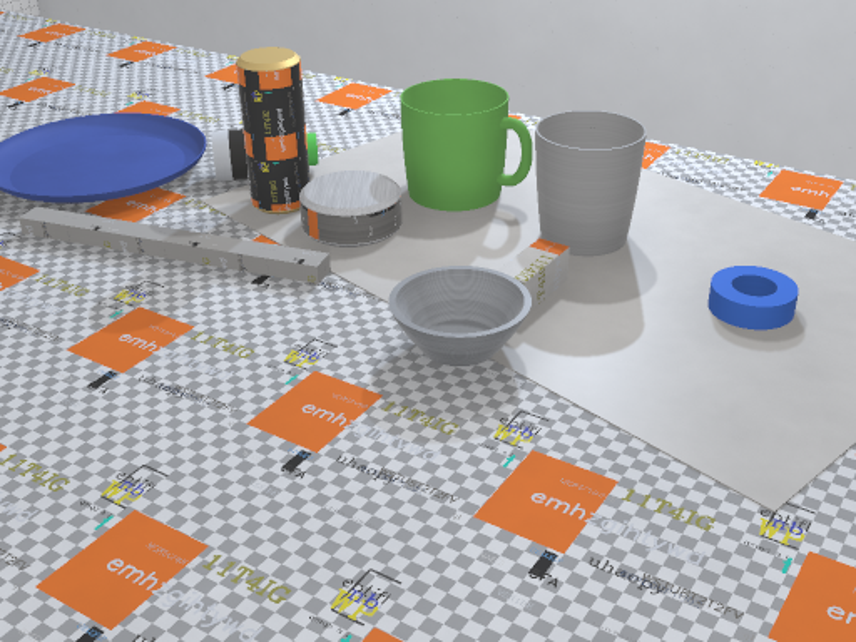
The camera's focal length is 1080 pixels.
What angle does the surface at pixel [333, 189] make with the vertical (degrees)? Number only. 90
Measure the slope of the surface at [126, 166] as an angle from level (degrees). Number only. 0
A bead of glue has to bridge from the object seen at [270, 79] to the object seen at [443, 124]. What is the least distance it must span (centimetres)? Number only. 8.2
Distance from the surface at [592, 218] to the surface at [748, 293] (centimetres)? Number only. 13.1
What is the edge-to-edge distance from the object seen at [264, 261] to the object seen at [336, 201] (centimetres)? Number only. 3.5
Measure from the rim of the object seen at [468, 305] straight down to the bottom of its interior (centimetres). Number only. 3.1
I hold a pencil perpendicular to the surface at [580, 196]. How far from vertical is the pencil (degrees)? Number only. 85
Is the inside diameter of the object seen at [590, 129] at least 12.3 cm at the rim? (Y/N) N.
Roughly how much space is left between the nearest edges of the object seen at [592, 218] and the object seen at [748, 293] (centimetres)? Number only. 9.2
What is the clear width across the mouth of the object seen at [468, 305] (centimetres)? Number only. 8.8
